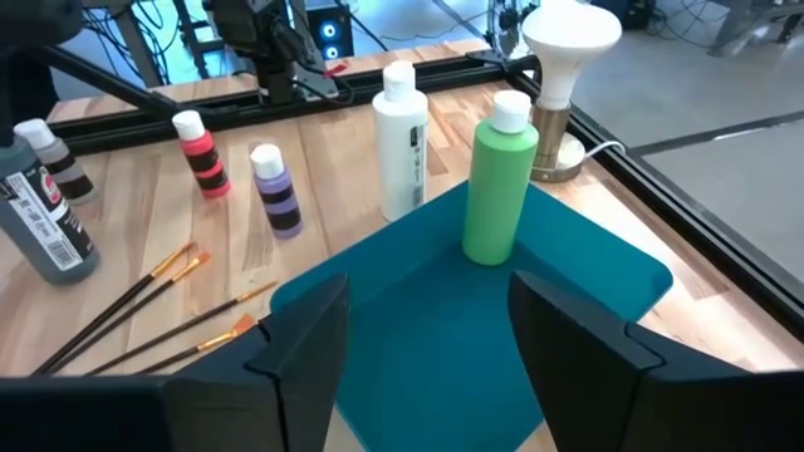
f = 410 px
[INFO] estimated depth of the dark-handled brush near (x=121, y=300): 37.5 cm
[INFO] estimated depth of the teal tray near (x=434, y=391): 31.4 cm
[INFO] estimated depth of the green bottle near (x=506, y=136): 30.9 cm
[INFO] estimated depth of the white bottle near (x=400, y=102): 35.3 cm
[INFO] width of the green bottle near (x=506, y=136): 4.8 cm
